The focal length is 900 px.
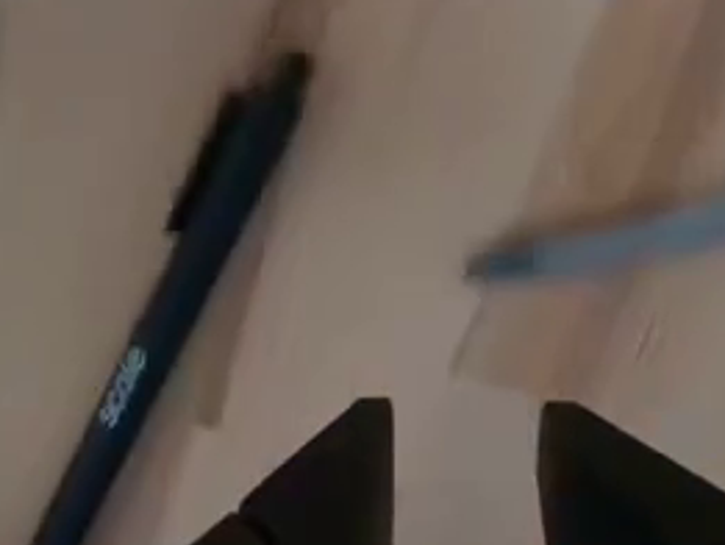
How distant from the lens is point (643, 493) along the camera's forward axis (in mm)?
78

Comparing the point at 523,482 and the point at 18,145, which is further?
the point at 523,482

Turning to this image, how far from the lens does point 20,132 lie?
0.168m

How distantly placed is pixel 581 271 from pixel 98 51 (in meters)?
0.098

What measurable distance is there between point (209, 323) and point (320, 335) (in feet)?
0.073

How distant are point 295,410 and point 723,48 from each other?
0.108 m

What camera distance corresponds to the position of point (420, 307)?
0.177m

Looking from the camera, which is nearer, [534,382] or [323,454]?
[323,454]

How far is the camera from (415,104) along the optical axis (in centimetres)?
16.3

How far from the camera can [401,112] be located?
0.538ft

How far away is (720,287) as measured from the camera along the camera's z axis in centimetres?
17.3

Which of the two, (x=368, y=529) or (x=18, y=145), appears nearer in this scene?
(x=368, y=529)

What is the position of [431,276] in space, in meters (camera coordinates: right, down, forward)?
(0.014, 0.001, 0.175)

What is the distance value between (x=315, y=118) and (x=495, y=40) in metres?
0.035

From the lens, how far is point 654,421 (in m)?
0.185

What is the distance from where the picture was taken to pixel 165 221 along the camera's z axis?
0.173 meters

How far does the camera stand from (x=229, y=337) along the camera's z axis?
18.2cm

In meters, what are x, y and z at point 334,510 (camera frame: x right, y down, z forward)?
(-0.002, 0.020, 0.076)

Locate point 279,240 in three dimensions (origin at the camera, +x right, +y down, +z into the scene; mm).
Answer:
(-16, -6, 174)

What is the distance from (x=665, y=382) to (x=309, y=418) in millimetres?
74

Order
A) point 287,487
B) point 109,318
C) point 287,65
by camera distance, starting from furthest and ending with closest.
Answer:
1. point 109,318
2. point 287,65
3. point 287,487

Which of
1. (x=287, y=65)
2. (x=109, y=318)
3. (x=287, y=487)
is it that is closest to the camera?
(x=287, y=487)
